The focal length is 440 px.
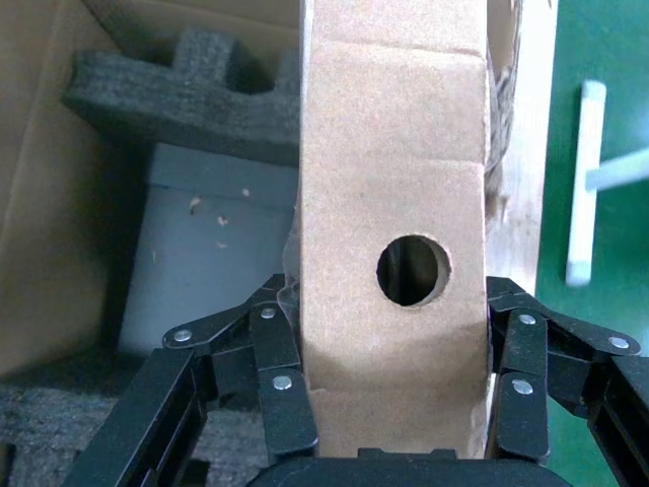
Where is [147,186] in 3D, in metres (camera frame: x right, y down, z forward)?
(-0.167, -0.054, 0.435)

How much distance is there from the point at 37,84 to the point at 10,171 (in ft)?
0.211

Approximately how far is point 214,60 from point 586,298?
1.170 meters

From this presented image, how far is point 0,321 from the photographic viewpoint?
32.8 cm

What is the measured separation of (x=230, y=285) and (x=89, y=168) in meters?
0.159

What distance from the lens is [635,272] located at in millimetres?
1169

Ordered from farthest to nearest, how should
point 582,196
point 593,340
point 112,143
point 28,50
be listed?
point 582,196 > point 112,143 > point 28,50 > point 593,340

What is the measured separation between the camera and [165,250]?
43.7 cm

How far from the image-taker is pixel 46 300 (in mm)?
370

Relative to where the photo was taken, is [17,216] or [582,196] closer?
[17,216]

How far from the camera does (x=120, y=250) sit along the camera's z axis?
1.440 ft

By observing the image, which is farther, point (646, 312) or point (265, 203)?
point (646, 312)

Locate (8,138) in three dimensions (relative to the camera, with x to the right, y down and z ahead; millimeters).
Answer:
(-209, -70, 310)

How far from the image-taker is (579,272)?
1.128m

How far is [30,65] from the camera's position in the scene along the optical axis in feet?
1.042

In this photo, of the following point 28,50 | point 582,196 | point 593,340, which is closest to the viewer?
point 593,340

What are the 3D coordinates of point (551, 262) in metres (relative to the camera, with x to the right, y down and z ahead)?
(0.614, 0.051, 1.149)

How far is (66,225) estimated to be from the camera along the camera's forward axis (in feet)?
1.249

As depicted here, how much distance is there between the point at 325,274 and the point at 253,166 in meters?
0.332

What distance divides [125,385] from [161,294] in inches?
3.69

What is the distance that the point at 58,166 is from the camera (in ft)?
1.181

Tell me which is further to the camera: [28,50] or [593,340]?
[28,50]

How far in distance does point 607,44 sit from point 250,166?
121.4 cm
